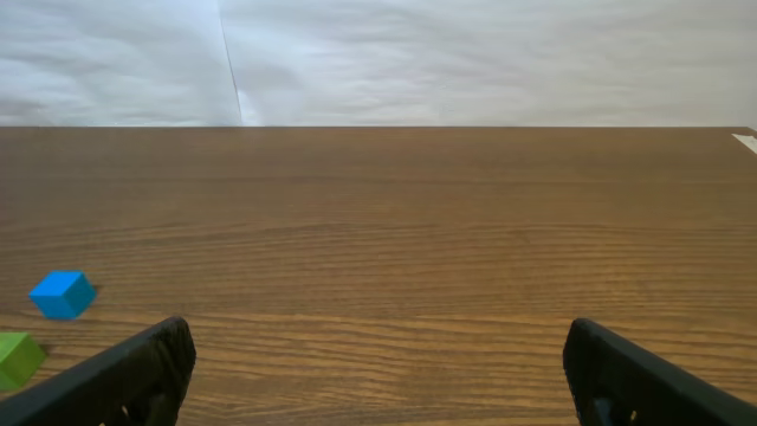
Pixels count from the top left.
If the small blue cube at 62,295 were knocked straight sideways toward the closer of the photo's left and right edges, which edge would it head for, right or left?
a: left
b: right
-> a
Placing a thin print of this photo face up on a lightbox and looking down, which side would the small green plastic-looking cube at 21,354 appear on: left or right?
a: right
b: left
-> b
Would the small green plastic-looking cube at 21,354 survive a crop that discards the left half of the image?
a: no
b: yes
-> a
